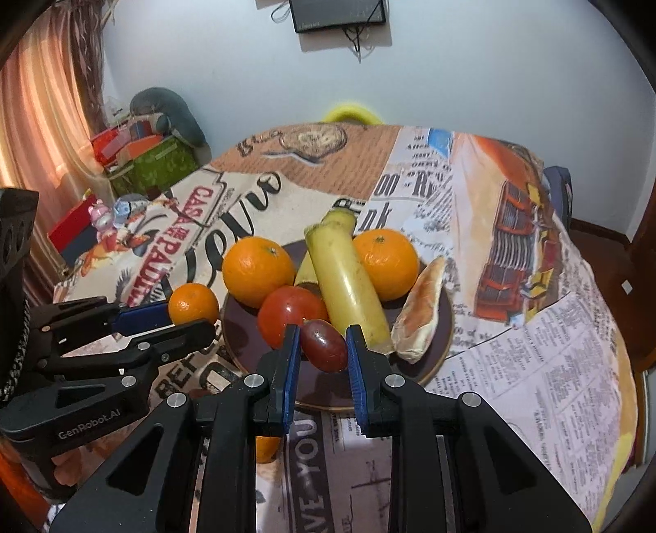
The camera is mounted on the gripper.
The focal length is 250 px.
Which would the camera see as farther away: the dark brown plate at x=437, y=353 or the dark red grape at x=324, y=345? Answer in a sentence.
Between the dark brown plate at x=437, y=353 and the dark red grape at x=324, y=345, the greater distance from the camera belongs to the dark brown plate.

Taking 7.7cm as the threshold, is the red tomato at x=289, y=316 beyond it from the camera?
Yes.

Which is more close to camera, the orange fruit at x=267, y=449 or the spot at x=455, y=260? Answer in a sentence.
Of the orange fruit at x=267, y=449 and the spot at x=455, y=260, the one in front from the camera's view is the orange fruit at x=267, y=449.

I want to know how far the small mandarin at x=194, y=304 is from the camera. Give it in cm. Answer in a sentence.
In this image, the depth of the small mandarin at x=194, y=304 is roughly 14.3cm.

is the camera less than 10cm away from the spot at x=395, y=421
Yes.

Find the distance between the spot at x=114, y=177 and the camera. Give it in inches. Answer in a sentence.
The spot at x=114, y=177 appears at a camera distance of 41.8in.

